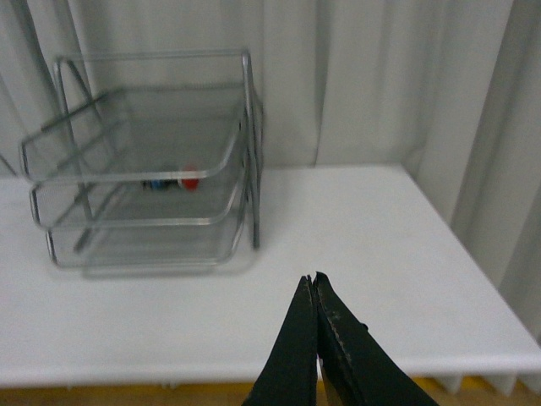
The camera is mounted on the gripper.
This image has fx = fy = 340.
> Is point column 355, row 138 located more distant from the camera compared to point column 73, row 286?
Yes.
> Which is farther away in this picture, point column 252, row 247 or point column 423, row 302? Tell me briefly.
My answer is point column 252, row 247.
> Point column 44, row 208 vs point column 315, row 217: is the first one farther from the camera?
No.
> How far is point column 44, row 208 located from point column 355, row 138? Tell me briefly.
Close to 22.4 inches.
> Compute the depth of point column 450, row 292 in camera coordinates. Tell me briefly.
I'd estimate 17.3 inches.
